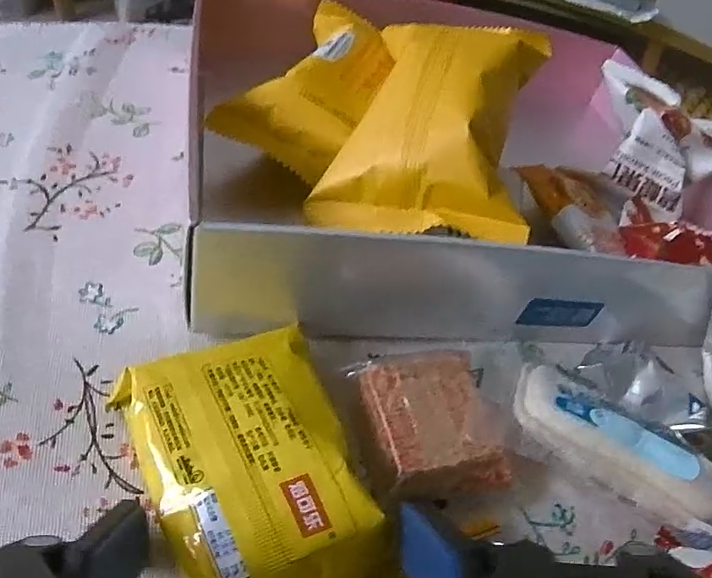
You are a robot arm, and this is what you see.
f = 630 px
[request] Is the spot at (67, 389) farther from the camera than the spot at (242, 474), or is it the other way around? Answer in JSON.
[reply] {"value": "spot at (67, 389)"}
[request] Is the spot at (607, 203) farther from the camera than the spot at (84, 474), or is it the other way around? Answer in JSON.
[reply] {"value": "spot at (607, 203)"}
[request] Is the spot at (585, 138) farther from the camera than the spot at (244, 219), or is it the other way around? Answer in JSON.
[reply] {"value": "spot at (585, 138)"}
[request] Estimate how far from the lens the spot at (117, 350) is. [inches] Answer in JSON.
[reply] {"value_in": 7.3}
